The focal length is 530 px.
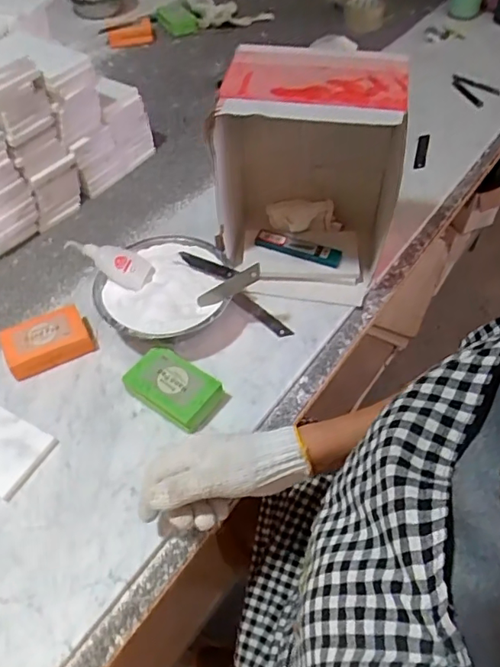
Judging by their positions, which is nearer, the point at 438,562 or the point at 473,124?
the point at 438,562

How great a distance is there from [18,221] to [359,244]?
1.576 ft

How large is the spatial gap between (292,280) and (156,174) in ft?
1.094

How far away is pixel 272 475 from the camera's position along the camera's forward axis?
44.7 cm

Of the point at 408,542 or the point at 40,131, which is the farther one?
the point at 40,131

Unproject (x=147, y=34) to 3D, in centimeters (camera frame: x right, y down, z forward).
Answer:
(-23.5, -68.7, 123.0)

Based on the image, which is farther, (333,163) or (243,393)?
(333,163)

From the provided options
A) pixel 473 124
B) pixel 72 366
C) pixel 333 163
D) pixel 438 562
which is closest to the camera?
pixel 438 562

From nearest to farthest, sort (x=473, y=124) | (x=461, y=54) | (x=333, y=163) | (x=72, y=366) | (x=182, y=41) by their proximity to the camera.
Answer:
(x=72, y=366) < (x=333, y=163) < (x=473, y=124) < (x=461, y=54) < (x=182, y=41)

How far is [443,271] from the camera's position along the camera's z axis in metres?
1.589

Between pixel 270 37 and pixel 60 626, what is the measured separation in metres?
1.275

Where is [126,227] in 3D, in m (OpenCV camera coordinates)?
(-0.187, -0.160, 0.806)

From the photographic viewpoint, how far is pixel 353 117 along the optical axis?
19.96 inches

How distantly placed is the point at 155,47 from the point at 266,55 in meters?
0.738

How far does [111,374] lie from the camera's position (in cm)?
61.6

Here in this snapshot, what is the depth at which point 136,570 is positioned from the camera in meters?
0.483

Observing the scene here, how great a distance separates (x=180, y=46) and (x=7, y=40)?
1.611ft

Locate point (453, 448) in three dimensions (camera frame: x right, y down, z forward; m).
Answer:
(0.105, 0.060, 0.276)

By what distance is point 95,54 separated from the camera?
43.67 inches

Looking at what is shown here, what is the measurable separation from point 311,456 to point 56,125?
23.27 inches

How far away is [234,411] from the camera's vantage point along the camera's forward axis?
22.96 inches

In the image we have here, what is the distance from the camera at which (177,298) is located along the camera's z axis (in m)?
0.634

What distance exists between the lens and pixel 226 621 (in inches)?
41.63
